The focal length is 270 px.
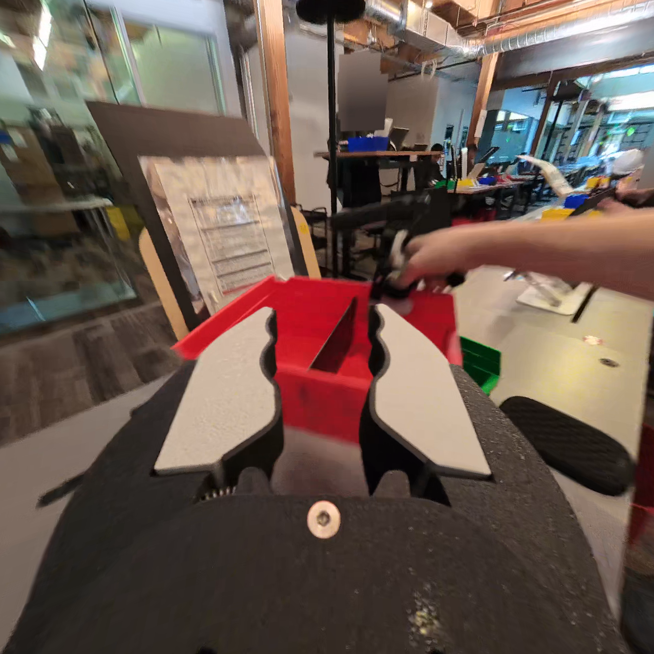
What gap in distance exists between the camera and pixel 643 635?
0.979ft

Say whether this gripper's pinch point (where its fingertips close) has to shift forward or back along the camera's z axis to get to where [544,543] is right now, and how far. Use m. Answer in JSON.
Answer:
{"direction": "back", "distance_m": 0.094}

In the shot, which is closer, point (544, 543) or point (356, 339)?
point (544, 543)

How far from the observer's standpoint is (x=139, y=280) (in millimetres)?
3186

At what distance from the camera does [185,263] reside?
0.48 metres

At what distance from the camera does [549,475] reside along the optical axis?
0.06 metres

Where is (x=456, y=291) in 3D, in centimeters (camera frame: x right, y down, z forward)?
(52.0, -14.2, 110.2)

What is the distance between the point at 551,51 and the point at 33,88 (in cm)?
760.9

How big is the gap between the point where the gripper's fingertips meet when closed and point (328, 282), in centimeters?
28.4

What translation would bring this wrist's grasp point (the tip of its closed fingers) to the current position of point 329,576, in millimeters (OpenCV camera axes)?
(2, 47, -101)

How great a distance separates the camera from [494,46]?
4.50 meters

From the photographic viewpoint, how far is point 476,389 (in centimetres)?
8.2

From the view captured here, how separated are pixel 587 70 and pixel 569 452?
7372 millimetres

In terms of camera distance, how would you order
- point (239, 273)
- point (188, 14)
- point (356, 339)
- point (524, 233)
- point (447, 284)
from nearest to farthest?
point (524, 233), point (447, 284), point (356, 339), point (239, 273), point (188, 14)

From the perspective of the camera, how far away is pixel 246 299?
0.39m

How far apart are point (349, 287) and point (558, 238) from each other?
0.794ft

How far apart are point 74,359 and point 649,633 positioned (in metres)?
2.66

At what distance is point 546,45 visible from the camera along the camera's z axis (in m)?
4.48

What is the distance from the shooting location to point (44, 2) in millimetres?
2756

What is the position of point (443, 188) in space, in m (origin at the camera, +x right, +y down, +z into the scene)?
(0.726, -0.860, 1.708)

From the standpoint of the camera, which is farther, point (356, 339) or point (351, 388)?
point (356, 339)

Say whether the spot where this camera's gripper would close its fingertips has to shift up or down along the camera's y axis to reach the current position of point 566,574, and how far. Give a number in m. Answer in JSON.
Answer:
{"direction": "down", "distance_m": 0.050}

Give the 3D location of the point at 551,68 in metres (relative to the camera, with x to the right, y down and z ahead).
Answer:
(3.722, -4.274, 4.539)

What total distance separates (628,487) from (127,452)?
620 millimetres

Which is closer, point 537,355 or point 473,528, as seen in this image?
point 473,528

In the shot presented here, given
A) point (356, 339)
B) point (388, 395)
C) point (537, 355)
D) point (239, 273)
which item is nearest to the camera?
point (388, 395)

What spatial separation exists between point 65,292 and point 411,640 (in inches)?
161.63
